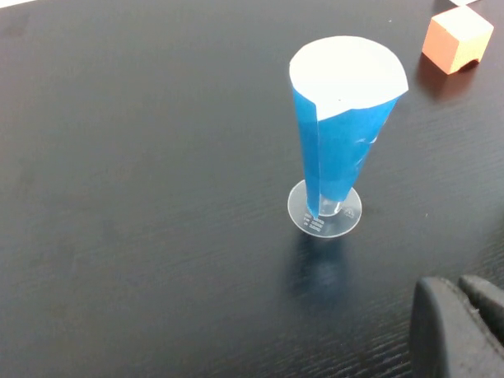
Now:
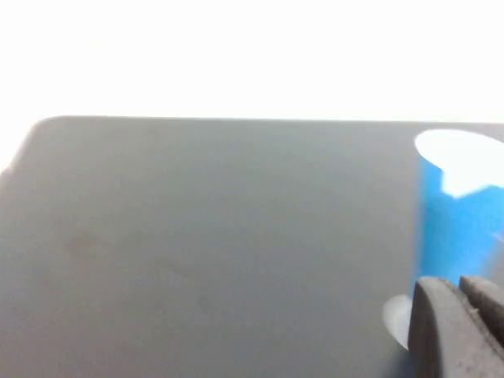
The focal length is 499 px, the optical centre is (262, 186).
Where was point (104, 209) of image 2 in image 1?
[11, 158]
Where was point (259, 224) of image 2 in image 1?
[176, 140]
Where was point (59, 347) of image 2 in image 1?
[9, 324]
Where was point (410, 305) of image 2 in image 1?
[329, 200]
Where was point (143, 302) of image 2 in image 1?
[78, 258]
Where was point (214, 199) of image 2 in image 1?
[125, 119]
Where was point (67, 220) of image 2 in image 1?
out of view
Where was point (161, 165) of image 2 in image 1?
[58, 87]
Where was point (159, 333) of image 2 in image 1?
[100, 287]
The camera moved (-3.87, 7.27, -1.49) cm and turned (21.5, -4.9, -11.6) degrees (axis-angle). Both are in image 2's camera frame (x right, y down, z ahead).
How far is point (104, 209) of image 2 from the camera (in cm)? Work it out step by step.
In image 1: (11, 158)
Lens distortion: small
Corrected for the turn = (11, 158) rotated by (-21.5, 4.9, 11.6) degrees = (47, 300)
Shift in y = 300 - 209 = 91 px
Pixels from centre = 300 - 186 = 114 px
Depth = (focal length · move down - pixels from centre · move ahead) / shift = (499 · 7.27 - 114 · (-1.49)) / 91 = (3627.73 - (-169.86)) / 91 = 3797.59 / 91 = 41.7 cm
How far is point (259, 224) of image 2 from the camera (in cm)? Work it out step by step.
In image 1: (176, 140)
Lens distortion: small
Corrected for the turn = (176, 140) rotated by (-21.5, 4.9, 11.6) degrees = (209, 317)
Shift in y = 317 - 224 = 93 px
Pixels from centre = 317 - 186 = 131 px
Depth = (focal length · move down - pixels from centre · move ahead) / shift = (499 · 7.27 - 131 · (-1.49)) / 93 = (3627.73 - (-195.19)) / 93 = 3822.92 / 93 = 41.1 cm
